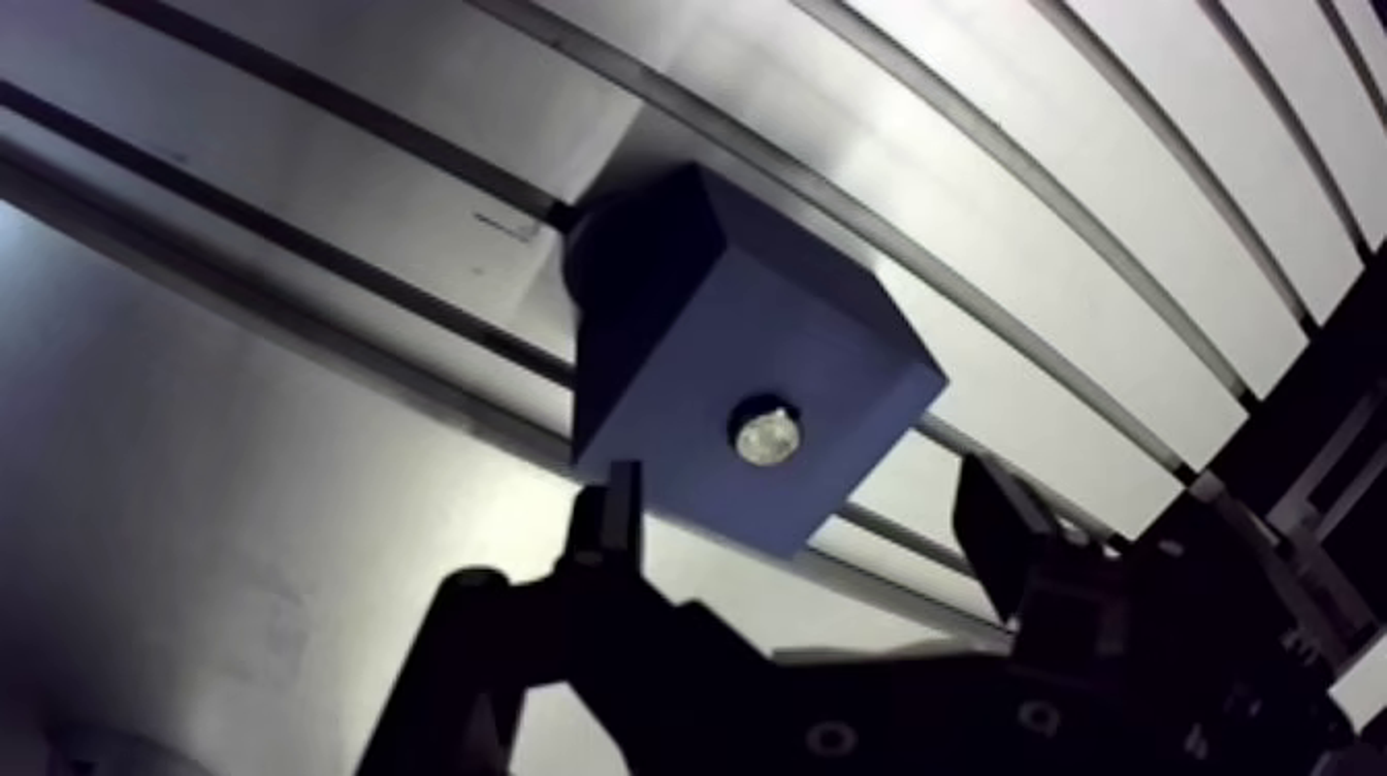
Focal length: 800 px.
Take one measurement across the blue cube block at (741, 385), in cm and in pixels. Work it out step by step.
Real span ≈ 10.9 cm
Edges: (565, 268), (868, 469)
Span in pixels = √((868 − 565)² + (469 − 268)²) = 364 px
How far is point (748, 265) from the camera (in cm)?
18.2
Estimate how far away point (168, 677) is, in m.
0.340
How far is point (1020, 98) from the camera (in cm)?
23.0
